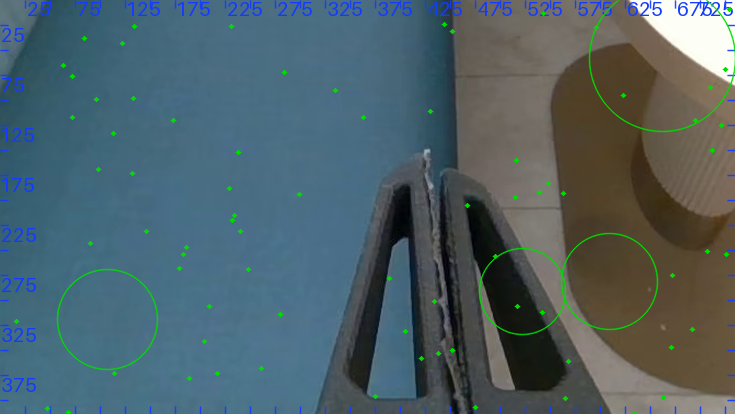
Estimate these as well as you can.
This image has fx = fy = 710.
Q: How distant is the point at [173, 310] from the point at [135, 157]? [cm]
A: It's about 19 centimeters.
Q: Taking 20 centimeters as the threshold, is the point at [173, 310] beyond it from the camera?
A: yes
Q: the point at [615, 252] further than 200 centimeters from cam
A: no
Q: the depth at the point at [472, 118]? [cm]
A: Roughly 140 centimeters.
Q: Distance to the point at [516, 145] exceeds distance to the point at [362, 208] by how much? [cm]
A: The point at [516, 145] sits 69 centimeters further back.
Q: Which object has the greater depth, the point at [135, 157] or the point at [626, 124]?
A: That's the point at [626, 124].
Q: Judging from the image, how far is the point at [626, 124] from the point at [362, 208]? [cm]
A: approx 80 centimeters
